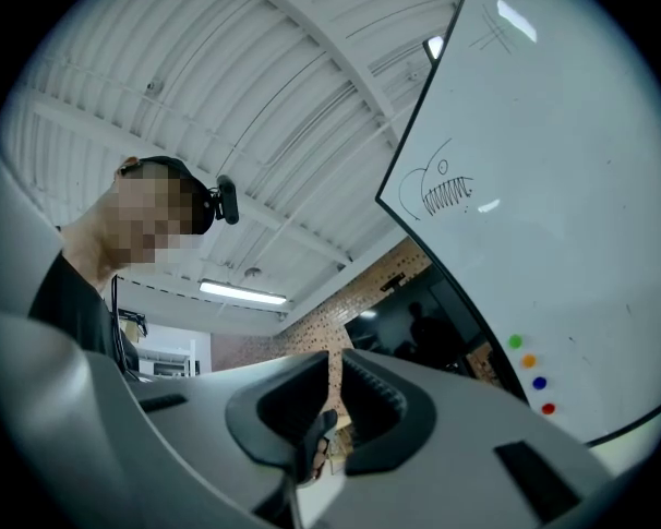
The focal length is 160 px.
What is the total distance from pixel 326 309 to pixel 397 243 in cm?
152.9

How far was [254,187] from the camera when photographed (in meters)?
1.464

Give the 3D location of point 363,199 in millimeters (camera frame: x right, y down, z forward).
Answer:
(424, -843, 2009)

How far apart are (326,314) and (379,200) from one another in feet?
7.781

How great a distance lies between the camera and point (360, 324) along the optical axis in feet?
4.561

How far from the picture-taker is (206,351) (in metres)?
4.435

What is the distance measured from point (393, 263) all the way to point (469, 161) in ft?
6.643

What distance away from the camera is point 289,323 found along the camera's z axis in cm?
315.6

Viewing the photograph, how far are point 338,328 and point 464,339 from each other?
1.819 m

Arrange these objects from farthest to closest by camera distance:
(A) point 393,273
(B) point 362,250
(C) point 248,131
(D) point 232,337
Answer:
(D) point 232,337 > (B) point 362,250 > (A) point 393,273 > (C) point 248,131

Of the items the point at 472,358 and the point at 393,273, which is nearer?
the point at 472,358

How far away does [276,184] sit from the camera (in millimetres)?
1524

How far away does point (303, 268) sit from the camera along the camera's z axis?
2.680 meters

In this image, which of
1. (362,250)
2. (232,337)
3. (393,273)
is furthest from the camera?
(232,337)

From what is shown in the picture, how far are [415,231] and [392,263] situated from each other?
1877 millimetres

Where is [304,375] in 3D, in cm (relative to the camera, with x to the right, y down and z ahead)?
(-1.4, 5.8, 7.6)

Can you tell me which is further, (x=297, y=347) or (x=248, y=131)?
(x=297, y=347)

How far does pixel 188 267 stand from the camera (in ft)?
5.929

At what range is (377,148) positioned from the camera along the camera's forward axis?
1.536 m

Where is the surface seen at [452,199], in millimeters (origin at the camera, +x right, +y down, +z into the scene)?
(283, -153, 316)

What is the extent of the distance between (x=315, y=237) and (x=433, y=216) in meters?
1.861

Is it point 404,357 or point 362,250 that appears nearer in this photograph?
point 404,357

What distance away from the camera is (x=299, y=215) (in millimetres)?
1899
